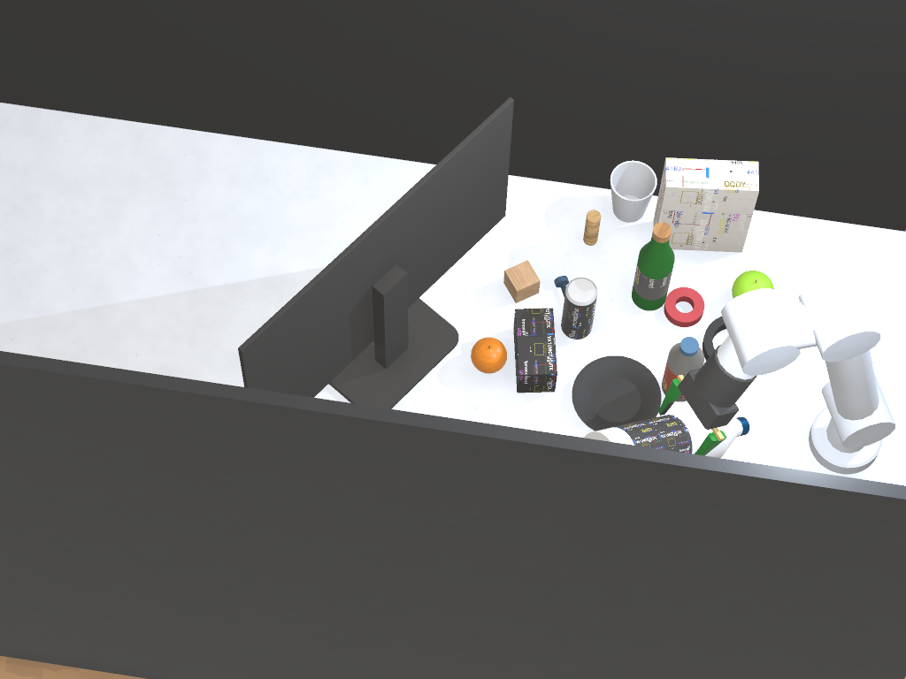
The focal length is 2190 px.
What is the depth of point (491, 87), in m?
4.13
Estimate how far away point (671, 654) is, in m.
3.69
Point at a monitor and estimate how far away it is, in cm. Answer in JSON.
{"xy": [383, 284], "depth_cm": 344.9}
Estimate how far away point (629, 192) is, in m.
3.84
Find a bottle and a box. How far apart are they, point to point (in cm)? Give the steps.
Bottle: at (654, 270), depth: about 362.2 cm
Box: at (534, 350), depth: about 363.4 cm
Difference across the image: about 23.8 cm
Depth difference = 363.4 - 362.2 = 1.2 cm
Total distance = sqrt(difference across the image^2 + depth difference^2) = sqrt(23.8^2 + 1.2^2) = 23.8 cm
